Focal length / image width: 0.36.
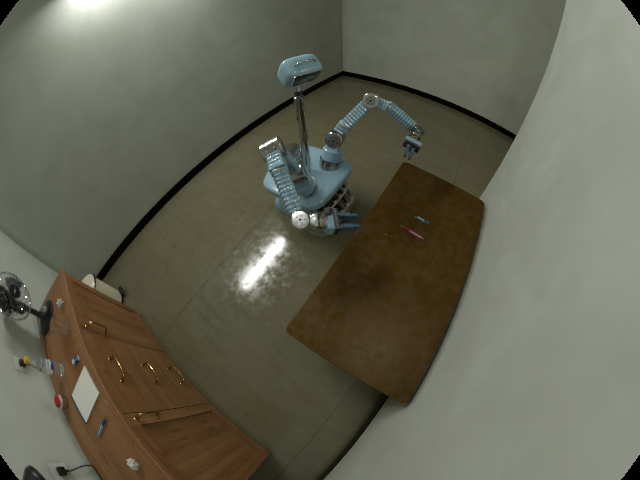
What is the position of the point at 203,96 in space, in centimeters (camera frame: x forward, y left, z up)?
(170.2, 109.6, 135.0)

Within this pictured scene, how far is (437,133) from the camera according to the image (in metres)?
2.303

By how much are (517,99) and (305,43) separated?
115.47 inches

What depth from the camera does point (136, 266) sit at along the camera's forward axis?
1609mm

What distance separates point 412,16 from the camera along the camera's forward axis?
74.17 inches

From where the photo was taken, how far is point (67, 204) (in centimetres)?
101.9

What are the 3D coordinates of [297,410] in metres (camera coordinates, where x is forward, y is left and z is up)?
(1.075, 0.129, -0.975)

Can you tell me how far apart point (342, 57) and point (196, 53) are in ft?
8.551

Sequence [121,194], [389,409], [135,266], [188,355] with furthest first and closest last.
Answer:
[135,266] > [121,194] > [188,355] > [389,409]

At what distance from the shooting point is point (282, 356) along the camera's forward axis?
1249 mm

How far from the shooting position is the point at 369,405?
1.068m

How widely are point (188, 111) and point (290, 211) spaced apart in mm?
1749

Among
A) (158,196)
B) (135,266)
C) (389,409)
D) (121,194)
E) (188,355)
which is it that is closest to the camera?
(389,409)

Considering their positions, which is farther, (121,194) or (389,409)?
(121,194)

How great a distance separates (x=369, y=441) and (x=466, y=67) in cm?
389.0

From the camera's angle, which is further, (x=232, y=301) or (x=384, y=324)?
(x=232, y=301)

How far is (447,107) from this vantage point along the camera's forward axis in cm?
268.9

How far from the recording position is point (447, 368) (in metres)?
0.636

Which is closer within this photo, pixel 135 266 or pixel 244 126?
pixel 135 266

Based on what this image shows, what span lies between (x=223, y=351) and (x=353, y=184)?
160.6cm

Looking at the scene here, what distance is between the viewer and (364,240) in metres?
1.100

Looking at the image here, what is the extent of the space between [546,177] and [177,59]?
8.059 feet

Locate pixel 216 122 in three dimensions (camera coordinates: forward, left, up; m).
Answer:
(2.004, 1.059, 1.202)
